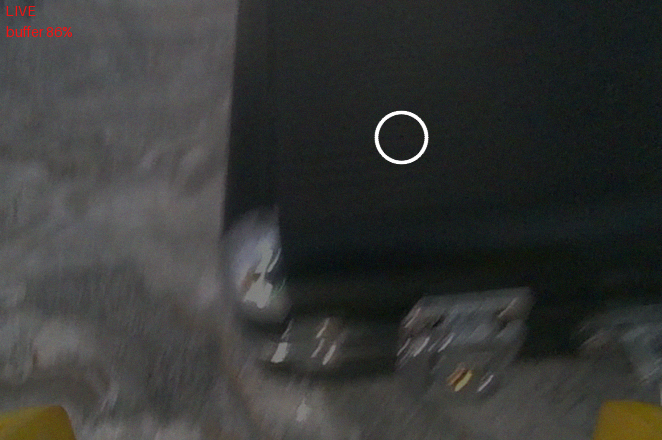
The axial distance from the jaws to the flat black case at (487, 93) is 0.066 m.
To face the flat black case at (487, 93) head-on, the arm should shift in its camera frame up.
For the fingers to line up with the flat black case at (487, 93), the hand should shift 0.040 m to the right.
